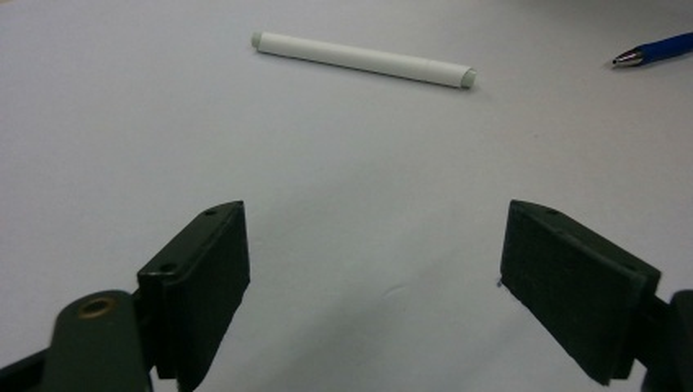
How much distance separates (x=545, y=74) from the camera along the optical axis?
0.23 metres

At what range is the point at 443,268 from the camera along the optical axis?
0.494 ft

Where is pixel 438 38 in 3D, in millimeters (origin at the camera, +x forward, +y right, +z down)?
(251, 66, -112)

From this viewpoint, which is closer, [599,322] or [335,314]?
[599,322]

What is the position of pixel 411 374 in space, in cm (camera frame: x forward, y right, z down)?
(12.7, 2.3, 6.4)

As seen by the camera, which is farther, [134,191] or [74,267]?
[134,191]

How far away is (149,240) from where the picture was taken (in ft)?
0.53

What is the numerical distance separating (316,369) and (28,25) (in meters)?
0.34

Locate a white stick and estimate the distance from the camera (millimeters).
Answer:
(365, 57), 224 millimeters

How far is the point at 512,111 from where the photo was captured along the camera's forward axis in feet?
0.68

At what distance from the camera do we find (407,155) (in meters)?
0.19

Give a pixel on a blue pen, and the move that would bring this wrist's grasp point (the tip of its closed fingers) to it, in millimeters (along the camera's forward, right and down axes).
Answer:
(652, 51), offset (108, 183, -98)

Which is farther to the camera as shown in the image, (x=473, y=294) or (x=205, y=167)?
(x=205, y=167)

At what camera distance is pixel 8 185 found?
0.18m

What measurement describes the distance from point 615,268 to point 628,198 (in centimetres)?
13.7

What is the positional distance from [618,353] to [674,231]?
13.4 centimetres

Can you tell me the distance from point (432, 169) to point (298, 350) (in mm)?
107

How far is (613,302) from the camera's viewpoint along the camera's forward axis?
0.210 feet

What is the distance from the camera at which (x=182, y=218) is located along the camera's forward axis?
0.17 meters
